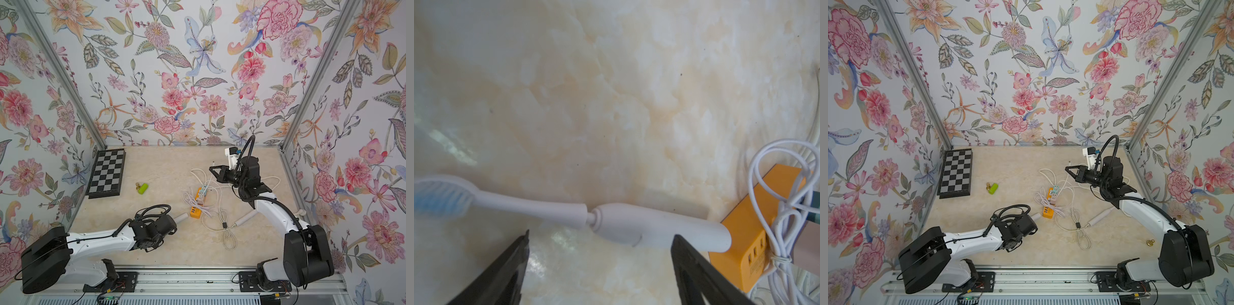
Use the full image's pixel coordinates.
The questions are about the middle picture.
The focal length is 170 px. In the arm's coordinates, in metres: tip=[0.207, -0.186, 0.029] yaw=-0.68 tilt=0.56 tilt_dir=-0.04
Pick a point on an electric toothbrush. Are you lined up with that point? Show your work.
Electric toothbrush: at (622, 224)
Going straight down, the gripper lands at: (591, 233)
Error right in the picture ≈ 0.017 m
Error up in the picture ≈ 0.004 m
Picture right, in the arm's axes = (cos(yaw), sin(yaw)) = (cos(-0.68), sin(-0.68)) = (0.778, -0.629)
Picture up, in the arm's axes = (-sin(yaw), cos(yaw)) = (0.629, 0.778)
Move = error right × picture right + error up × picture up = 0.017 × (0.778, -0.629) + 0.004 × (0.629, 0.778) = (0.016, -0.008) m
New position = tip + move = (0.207, -0.186) + (0.016, -0.008) = (0.223, -0.194) m
Distance to move = √(0.016² + (-0.008)²) = 0.018 m
Lined up (within 0.02 m)? 0.018 < 0.02, so yes
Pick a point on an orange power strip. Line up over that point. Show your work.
Orange power strip: at (739, 218)
Going straight down, the gripper lands at: (591, 233)
Error right in the picture ≈ 0.172 m
Error up in the picture ≈ -0.033 m, ignoring height (the point only appears above the landing spot because of the viewpoint)
Picture right, in the arm's axes = (cos(yaw), sin(yaw)) = (cos(-0.68), sin(-0.68)) = (0.778, -0.629)
Picture up, in the arm's axes = (-sin(yaw), cos(yaw)) = (0.629, 0.778)
Move = error right × picture right + error up × picture up = 0.172 × (0.778, -0.629) + (-0.033) × (0.629, 0.778) = (0.113, -0.134) m
New position = tip + move = (0.207, -0.186) + (0.113, -0.134) = (0.320, -0.320) m
Distance to move = √(0.113² + (-0.134)²) = 0.175 m
Lined up already (within 0.02 m)? 0.175 ≥ 0.02, so no
